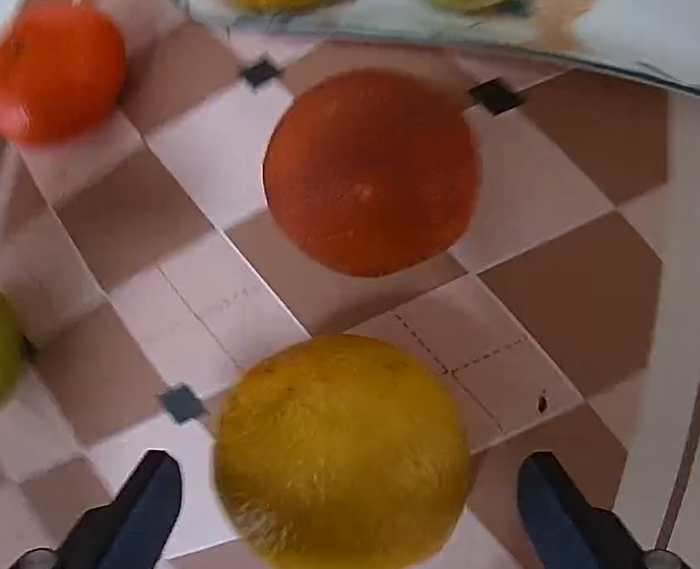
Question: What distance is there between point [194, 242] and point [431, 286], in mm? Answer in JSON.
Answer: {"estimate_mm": 83}

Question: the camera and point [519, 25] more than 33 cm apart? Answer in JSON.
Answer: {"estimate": false}

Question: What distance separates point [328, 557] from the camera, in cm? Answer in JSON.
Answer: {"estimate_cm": 10.4}

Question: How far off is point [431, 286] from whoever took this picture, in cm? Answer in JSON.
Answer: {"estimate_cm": 15.5}

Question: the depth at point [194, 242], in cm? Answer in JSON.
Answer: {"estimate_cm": 17.3}

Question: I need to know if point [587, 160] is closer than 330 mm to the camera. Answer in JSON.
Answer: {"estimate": true}

